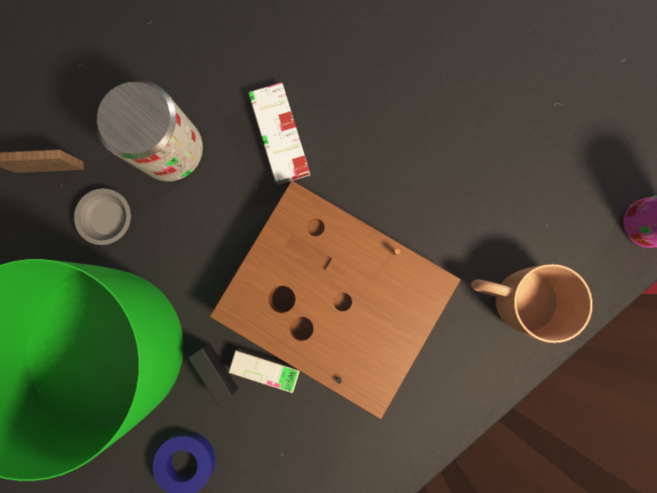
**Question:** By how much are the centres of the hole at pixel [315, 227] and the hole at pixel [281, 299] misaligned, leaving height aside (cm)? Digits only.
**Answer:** 8

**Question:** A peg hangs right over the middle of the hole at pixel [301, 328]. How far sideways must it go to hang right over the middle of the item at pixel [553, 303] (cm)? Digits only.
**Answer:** 24

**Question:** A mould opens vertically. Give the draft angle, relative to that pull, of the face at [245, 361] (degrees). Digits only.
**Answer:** 90

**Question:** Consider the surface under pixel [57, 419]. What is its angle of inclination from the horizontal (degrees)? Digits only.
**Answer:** 85

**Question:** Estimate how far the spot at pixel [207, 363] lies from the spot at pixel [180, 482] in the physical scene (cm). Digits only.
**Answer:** 13

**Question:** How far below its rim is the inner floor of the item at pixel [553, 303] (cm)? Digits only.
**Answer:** 7

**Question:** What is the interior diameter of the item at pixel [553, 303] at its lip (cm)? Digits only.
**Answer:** 7

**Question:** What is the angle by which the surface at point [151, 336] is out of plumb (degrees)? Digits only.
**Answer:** 1

